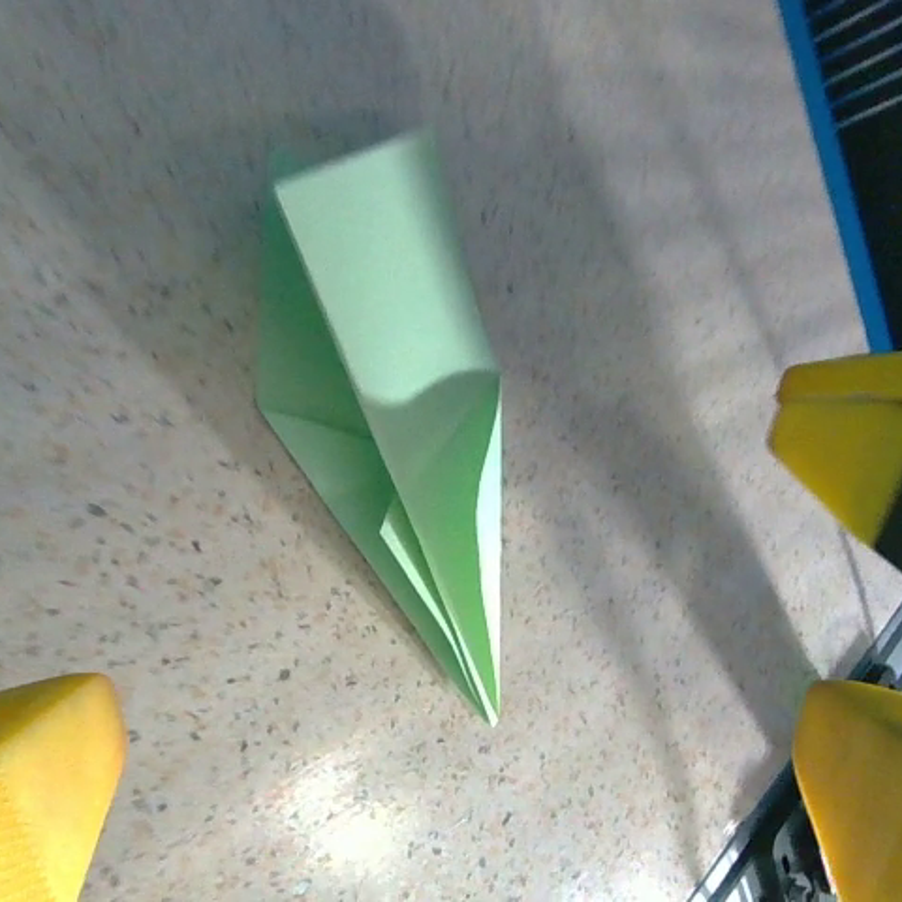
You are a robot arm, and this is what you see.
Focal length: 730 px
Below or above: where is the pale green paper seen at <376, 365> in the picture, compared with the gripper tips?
above
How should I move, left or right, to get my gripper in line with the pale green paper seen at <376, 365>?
left
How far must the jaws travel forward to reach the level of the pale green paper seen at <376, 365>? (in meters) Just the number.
0.144
